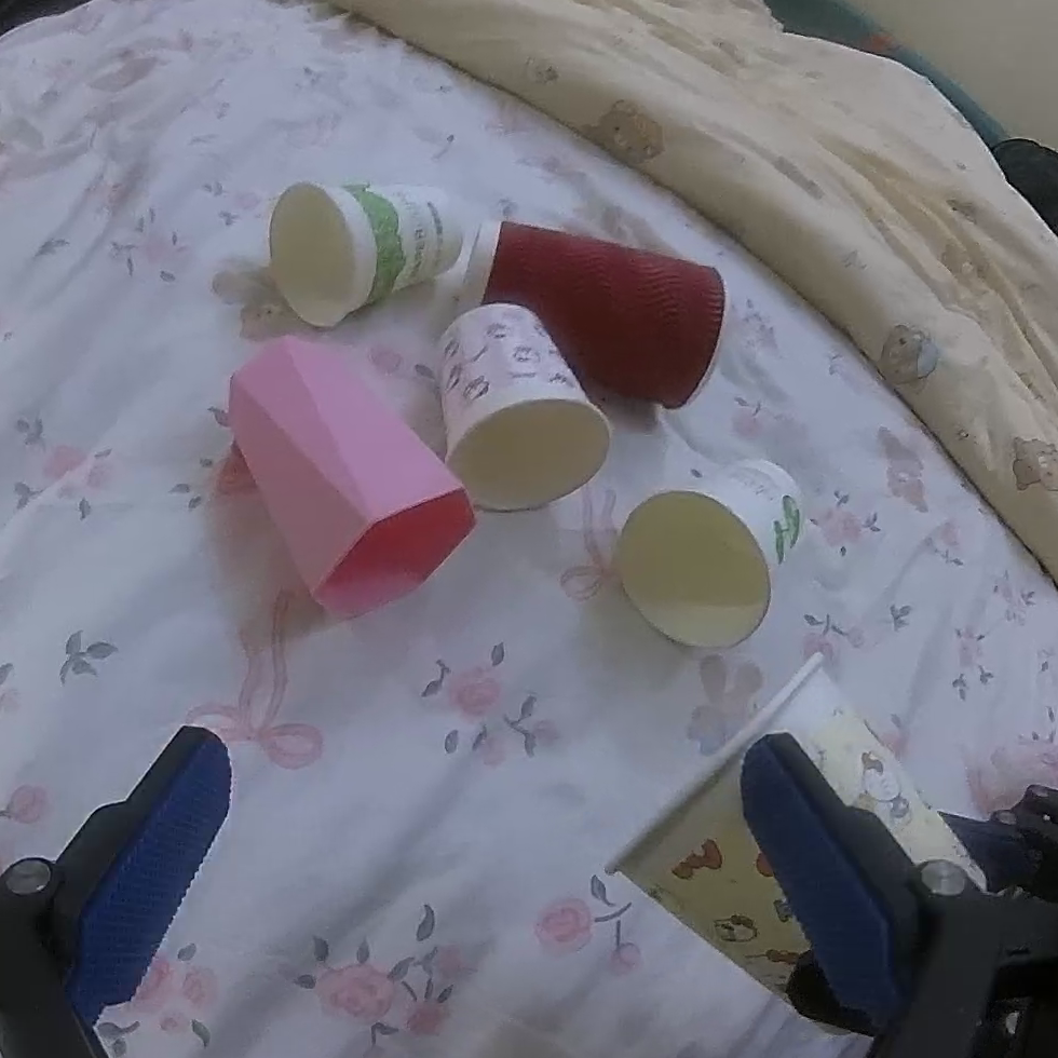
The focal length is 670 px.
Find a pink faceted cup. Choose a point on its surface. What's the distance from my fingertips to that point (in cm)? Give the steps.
Where the fingertips would meet: at (482, 729), depth ≈ 13.1 cm
Pink faceted cup: at (349, 476), depth ≈ 20.6 cm
Ahead = object depth - fingertip depth = 20.6 - 13.1 = 7.5 cm
Right of the fingertips ≈ -4.2 cm
Down from the fingertips ≈ -6.0 cm
Straight-line distance = √(ahead² + right² + down²) = √(7.5² + (-4.2)² + (-6.0)²) = 10.5 cm
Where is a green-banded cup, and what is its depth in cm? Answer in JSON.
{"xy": [361, 246], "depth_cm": 27.0}
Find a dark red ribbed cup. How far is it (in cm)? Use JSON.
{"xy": [609, 316], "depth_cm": 30.3}
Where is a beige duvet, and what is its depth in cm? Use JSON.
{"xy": [857, 176], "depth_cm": 54.3}
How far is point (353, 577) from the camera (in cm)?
21.9
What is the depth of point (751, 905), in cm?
11.2
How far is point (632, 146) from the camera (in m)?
0.46
